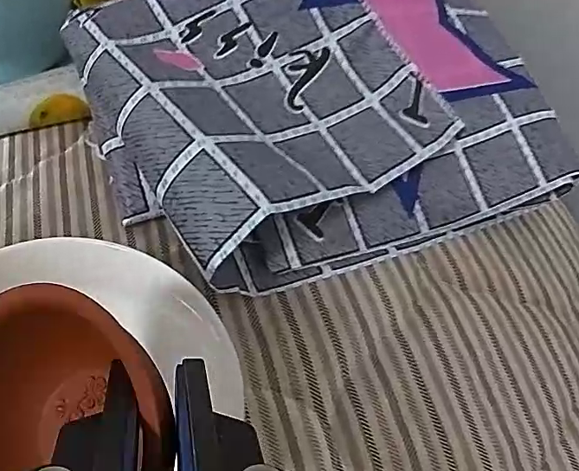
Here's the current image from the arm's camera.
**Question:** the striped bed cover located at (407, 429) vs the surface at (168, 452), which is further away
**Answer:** The striped bed cover located at (407, 429).

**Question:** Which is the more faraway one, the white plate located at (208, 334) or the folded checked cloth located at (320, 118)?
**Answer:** The folded checked cloth.

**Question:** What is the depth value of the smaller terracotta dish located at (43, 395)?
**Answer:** Roughly 0.118 metres.

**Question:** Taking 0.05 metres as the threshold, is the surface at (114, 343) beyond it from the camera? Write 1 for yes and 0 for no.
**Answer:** 1

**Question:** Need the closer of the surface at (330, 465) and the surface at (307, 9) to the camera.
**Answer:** The surface at (330, 465).

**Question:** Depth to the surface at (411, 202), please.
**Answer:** Roughly 0.281 metres.

